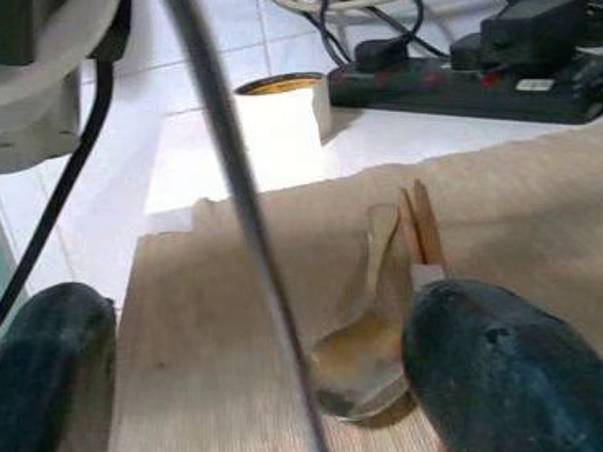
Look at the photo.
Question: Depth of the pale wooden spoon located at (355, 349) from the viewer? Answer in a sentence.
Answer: I'd estimate 26.1 centimeters.

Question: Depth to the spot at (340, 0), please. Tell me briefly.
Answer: Somewhere near 68.7 centimeters.

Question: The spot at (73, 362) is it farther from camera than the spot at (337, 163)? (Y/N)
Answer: N.

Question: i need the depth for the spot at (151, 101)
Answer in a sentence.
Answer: It's about 74.3 centimeters away.

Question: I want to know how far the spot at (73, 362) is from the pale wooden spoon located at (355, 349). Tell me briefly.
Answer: Looks like 19.9 centimeters.

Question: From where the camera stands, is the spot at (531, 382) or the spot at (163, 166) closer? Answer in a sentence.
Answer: That would be the spot at (531, 382).

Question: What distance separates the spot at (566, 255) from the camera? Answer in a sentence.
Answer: It's 31.2 centimeters away.

